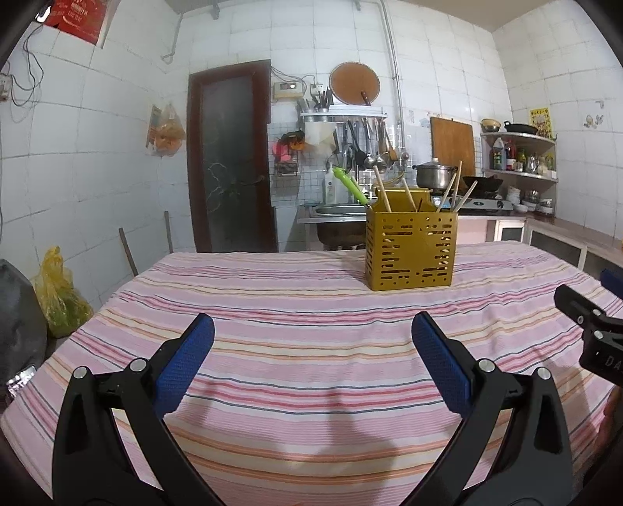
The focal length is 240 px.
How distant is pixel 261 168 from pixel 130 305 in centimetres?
145.9

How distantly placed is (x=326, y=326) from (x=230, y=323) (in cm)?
12.6

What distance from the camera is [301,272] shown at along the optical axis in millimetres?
463

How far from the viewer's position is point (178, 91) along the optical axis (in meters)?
1.391

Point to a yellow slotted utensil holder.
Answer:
(410,253)

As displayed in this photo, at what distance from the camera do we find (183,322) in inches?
11.28

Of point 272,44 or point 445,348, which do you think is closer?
point 445,348

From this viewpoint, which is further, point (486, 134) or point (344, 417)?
point (486, 134)

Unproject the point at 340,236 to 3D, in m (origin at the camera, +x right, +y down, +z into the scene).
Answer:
(0.152, -0.062, 1.242)

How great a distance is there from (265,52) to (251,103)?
18.02 inches

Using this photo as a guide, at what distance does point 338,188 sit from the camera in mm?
1583

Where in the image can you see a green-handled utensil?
(351, 187)

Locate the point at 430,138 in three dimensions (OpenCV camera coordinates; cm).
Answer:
(91.1, -84.4, 155.4)

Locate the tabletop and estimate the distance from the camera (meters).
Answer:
(303,311), 0.330 meters

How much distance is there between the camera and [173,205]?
165.0 cm

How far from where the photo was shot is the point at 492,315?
10.32 inches

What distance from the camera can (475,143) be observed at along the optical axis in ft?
5.132

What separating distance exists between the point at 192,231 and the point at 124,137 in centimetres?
90.9

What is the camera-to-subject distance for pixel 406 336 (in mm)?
258

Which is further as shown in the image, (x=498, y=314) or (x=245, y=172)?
(x=245, y=172)
